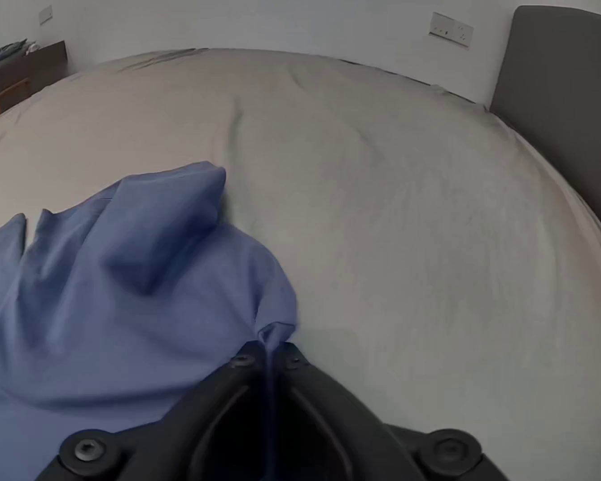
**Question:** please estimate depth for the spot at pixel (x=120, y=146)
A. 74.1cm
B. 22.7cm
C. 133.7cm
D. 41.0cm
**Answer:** B

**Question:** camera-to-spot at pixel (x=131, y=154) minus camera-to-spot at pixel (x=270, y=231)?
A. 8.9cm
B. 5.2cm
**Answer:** B

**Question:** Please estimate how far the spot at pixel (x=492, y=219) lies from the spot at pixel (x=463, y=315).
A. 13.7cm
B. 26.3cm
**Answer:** A

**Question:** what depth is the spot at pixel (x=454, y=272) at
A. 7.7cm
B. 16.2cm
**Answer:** B

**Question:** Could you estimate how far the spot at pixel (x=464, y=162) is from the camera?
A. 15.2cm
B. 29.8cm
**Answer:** B

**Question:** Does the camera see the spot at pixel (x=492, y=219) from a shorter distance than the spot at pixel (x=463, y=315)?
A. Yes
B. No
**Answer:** B

